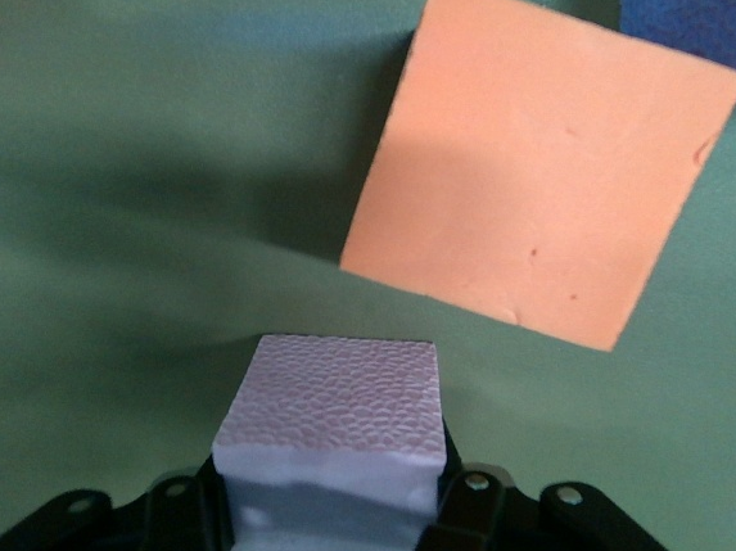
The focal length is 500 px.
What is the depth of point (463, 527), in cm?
9.7
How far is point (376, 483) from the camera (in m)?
0.119
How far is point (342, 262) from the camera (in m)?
0.101
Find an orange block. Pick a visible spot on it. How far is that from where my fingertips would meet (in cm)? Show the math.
Where the fingertips would meet: pixel (340, 437), depth ≈ 16.4 cm
Orange block: pixel (547, 139), depth ≈ 9.2 cm
Forward = object depth - fingertip depth = 9.2 - 16.4 = -7.2 cm
Right of the fingertips ≈ 4.3 cm
Down from the fingertips ≈ -8.1 cm
Distance = √(forward² + right² + down²) = √((-7.2)² + 4.3² + (-8.1)²) = 11.7 cm
